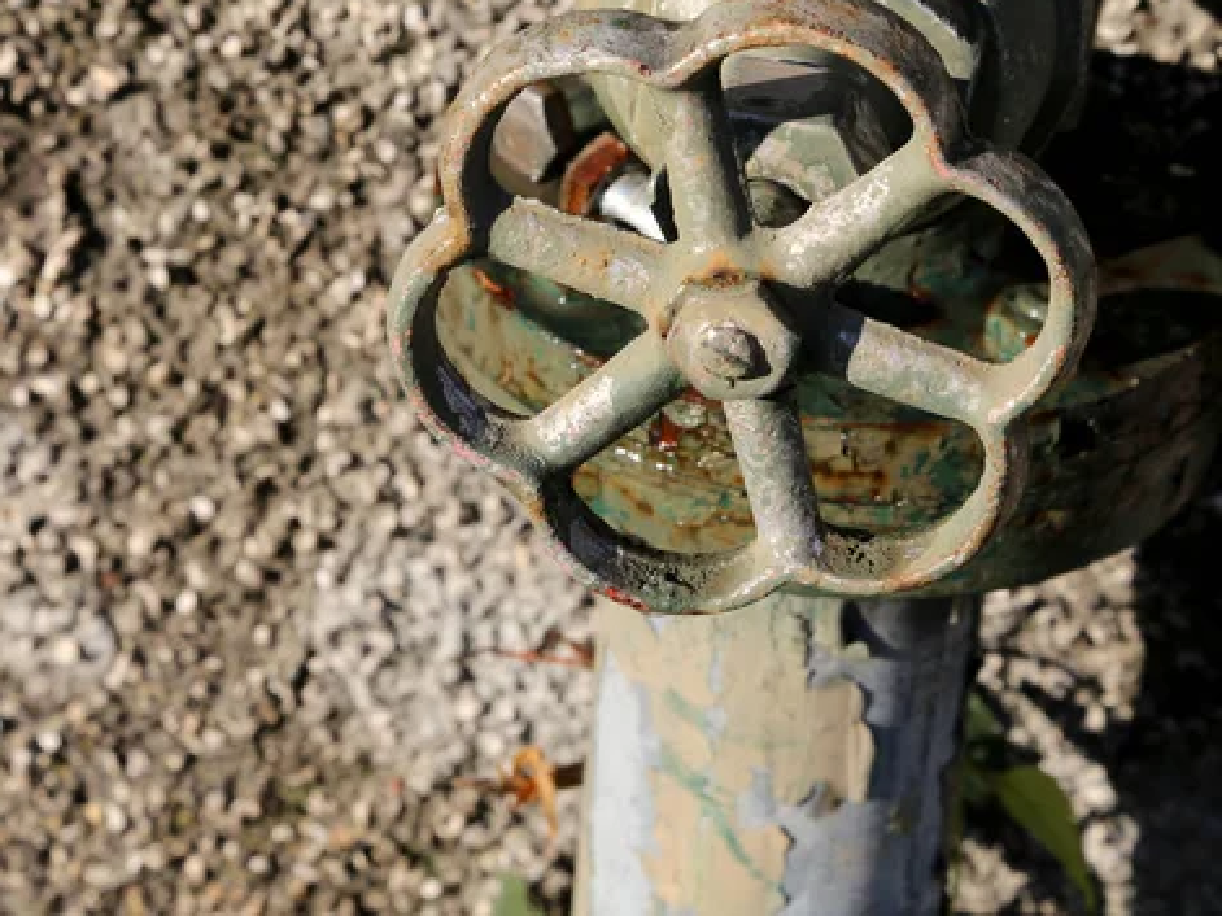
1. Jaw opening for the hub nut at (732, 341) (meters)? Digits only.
0.014
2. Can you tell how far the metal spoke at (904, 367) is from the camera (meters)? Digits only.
0.314
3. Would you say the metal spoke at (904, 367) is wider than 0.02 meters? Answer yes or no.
No
